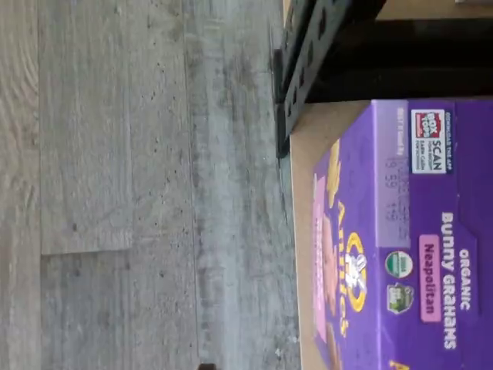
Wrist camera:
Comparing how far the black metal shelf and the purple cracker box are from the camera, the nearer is the purple cracker box.
